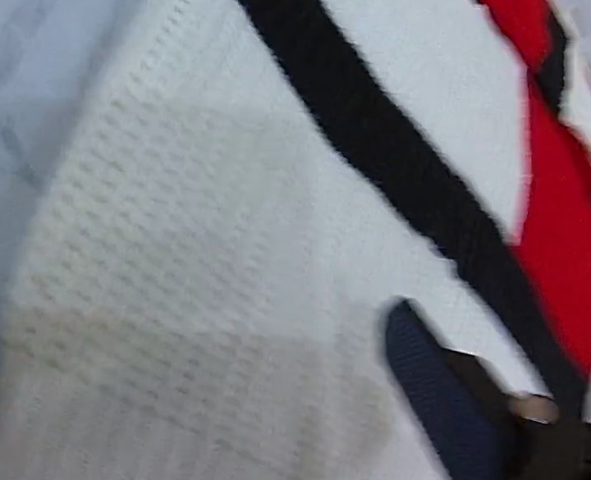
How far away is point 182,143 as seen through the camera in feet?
0.453

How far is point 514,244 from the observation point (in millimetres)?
282

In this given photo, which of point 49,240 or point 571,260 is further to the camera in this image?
point 571,260

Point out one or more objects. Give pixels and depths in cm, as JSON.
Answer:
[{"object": "small knitted sweater", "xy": [252, 153], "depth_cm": 15.6}]

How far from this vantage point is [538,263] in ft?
1.008

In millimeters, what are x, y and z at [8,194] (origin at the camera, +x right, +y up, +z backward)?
(-72, 10, -112)

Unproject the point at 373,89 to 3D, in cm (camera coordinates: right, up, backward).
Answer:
(3.5, 6.2, -20.6)

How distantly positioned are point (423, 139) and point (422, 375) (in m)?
0.147

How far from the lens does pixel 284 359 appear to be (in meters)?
0.154

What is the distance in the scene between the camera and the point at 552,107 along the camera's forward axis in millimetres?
378

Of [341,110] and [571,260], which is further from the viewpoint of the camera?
[571,260]

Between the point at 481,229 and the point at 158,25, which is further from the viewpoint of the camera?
the point at 481,229

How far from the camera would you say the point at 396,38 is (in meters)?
0.227

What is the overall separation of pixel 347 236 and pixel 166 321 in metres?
0.078

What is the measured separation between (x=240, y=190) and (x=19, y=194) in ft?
0.212

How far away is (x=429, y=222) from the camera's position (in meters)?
0.222

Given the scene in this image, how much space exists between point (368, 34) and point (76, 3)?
13.0cm

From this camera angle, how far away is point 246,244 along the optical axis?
0.149m
